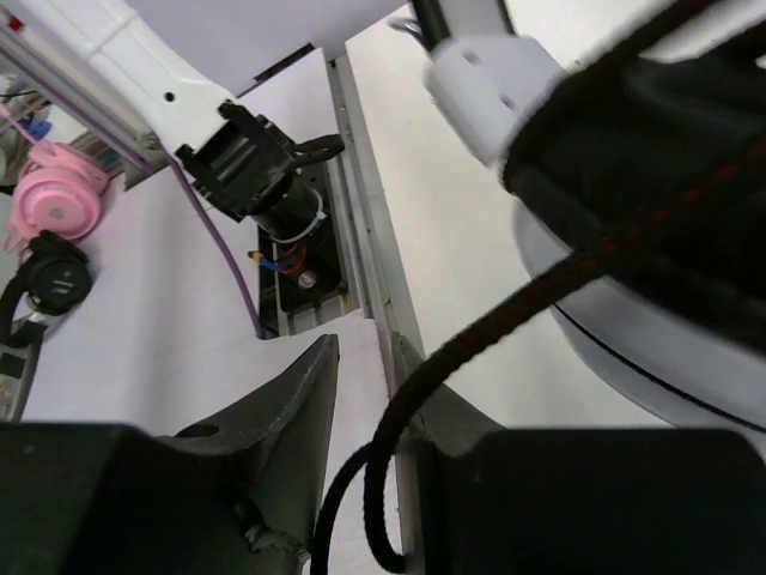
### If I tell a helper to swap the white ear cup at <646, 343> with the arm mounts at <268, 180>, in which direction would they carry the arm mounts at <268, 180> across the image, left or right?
Right

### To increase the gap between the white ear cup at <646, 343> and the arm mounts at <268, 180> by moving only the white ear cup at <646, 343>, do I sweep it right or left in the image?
Right

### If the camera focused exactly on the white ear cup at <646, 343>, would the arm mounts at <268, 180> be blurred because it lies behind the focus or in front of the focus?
Behind the focus

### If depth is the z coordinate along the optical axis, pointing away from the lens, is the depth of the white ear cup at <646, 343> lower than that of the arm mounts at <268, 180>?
Yes

